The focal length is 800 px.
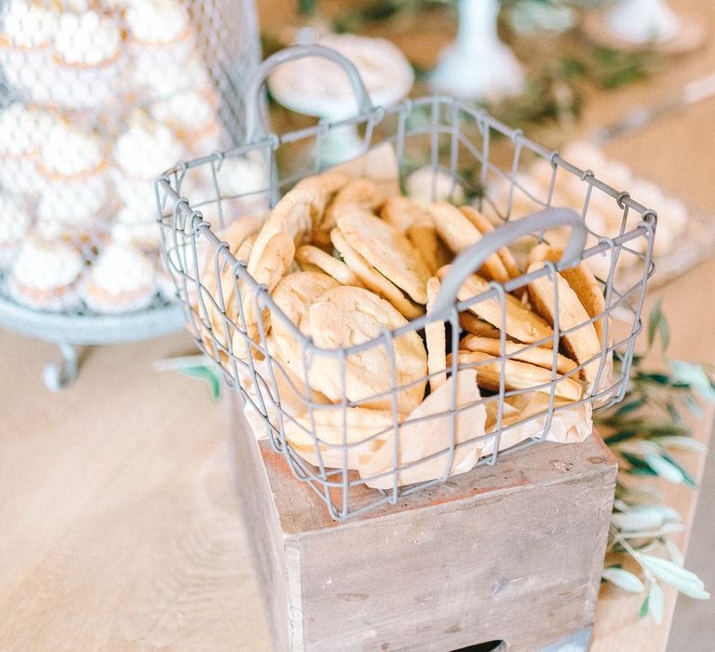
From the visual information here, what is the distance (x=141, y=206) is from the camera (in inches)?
27.4

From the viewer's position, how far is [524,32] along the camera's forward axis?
137 cm

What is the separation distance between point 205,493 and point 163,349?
20cm

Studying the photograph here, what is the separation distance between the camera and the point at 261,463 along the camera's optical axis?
1.56ft

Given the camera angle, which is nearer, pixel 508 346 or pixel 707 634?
pixel 508 346

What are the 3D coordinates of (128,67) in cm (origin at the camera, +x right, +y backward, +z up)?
(-20, -68, 22)

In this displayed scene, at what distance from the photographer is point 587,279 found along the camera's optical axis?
0.47 m

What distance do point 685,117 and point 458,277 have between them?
3.15 feet

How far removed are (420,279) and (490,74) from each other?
2.65 ft

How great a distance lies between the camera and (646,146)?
1.08 metres

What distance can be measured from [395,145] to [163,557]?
614mm

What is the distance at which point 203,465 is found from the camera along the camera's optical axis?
0.70 meters

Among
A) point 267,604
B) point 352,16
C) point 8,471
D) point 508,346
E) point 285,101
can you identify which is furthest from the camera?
point 352,16

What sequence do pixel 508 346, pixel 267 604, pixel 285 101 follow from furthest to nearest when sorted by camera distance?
pixel 285 101
pixel 267 604
pixel 508 346

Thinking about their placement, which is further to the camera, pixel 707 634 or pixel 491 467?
pixel 707 634

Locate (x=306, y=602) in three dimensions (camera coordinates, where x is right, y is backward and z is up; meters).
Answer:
(-0.03, -0.45, -0.15)

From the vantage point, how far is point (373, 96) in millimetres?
899

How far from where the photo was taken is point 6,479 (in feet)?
2.23

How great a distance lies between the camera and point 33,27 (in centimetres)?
64

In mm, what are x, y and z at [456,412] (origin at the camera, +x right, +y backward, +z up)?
(49, -390, -42)

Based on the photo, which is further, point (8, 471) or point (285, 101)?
point (285, 101)

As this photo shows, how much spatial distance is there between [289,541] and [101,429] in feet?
1.20

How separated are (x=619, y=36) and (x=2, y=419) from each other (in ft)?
3.69
